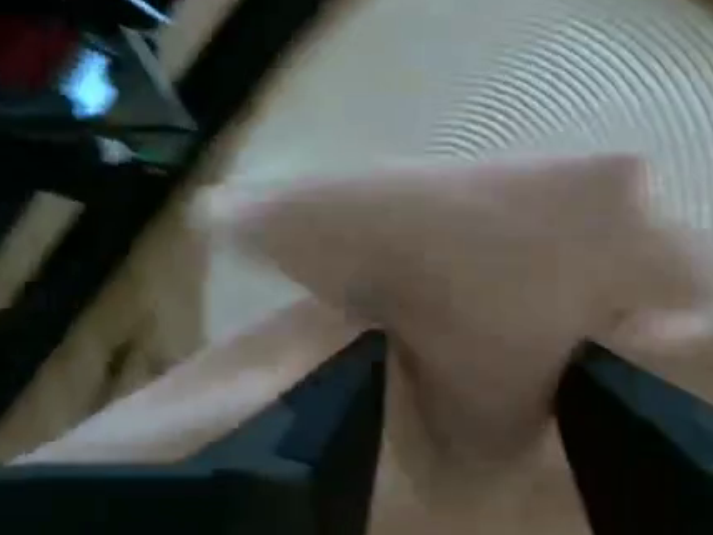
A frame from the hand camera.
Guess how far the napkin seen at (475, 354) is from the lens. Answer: 102 mm, roughly.
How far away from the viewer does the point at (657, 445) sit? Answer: It's 63 mm away.
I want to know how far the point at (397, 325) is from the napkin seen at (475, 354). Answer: Looks like 16 mm.
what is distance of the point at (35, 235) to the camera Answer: That's 583 mm.
